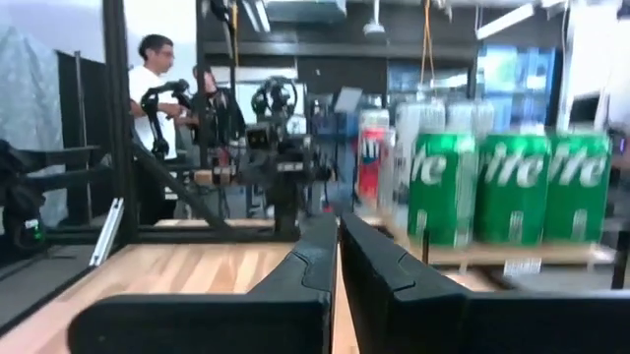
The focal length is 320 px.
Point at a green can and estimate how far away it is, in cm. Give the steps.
Location: (445, 162)
Edge pixels: (438, 245), (447, 133)
Size in the image = sqrt((447 - 438)^2 + (245 - 133)^2) = 112 px
True size: about 10.9 cm
Distance = focal length * true size / size in the image = 320 * 10.9 / 112 = 31.1 cm
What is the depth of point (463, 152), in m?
0.298
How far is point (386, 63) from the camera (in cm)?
426.6
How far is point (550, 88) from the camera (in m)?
4.303
